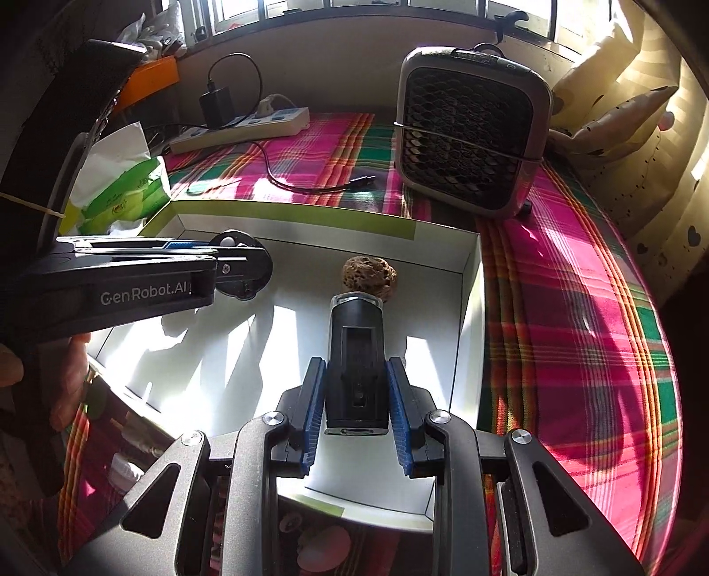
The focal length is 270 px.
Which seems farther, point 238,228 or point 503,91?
point 238,228

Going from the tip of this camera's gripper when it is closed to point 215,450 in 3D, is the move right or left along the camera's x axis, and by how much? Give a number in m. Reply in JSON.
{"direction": "left", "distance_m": 0.042}

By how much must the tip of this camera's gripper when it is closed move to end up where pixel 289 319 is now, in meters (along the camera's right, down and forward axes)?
(-0.037, -0.024, 0.024)

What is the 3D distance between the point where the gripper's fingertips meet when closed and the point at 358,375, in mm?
22

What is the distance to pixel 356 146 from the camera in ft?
0.979

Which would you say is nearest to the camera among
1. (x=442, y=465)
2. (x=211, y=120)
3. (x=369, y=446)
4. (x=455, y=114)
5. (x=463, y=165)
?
(x=442, y=465)

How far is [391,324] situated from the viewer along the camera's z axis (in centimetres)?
14.9

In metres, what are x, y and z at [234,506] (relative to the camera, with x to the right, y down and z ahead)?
(-0.026, 0.047, 0.043)

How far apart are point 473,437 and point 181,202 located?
0.246m

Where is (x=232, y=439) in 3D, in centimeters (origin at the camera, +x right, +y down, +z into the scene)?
(-3.7, 4.4, 7.1)

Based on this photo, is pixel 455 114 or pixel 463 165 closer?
pixel 455 114

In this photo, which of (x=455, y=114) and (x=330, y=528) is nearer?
(x=330, y=528)

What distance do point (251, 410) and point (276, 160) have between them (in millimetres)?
274

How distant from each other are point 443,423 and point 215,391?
116 millimetres

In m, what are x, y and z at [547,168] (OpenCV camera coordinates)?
(0.281, -0.186, 0.286)

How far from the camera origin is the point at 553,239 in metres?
0.193

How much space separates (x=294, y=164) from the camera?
27.2 centimetres

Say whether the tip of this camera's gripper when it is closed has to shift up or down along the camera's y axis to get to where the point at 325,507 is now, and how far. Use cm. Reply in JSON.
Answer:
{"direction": "down", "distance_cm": 3.3}

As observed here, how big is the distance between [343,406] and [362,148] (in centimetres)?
29.3

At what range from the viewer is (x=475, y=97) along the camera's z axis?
132mm

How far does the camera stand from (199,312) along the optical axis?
0.522ft

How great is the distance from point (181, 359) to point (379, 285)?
0.125 metres

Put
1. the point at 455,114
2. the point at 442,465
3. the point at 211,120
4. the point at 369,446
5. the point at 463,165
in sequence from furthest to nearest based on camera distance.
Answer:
the point at 211,120, the point at 463,165, the point at 455,114, the point at 369,446, the point at 442,465

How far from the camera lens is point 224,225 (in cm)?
19.4

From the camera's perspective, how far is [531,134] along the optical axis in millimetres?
126

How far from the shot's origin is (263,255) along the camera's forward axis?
6.21 inches

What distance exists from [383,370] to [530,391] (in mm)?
88
